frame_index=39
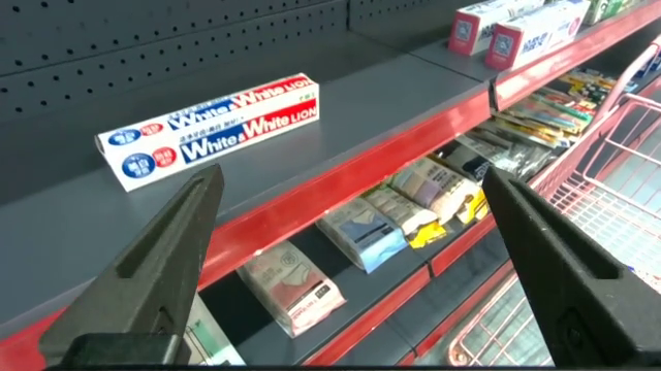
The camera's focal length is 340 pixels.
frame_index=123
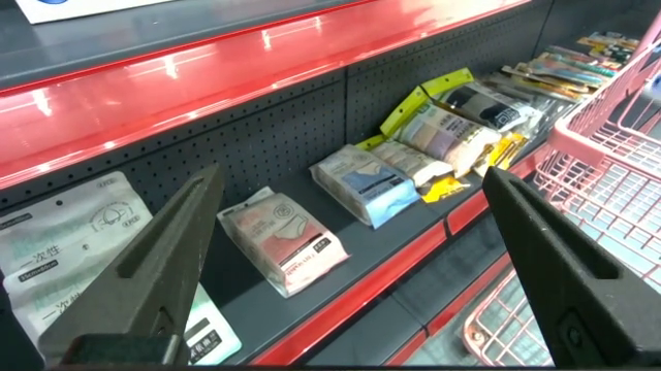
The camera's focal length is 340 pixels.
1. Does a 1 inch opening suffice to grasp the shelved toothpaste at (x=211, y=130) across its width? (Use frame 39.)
no
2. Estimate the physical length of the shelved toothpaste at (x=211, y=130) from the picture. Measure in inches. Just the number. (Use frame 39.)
7.8
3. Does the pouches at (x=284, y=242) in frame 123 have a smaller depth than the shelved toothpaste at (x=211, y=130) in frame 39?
no
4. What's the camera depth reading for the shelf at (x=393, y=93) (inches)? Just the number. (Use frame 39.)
15.9
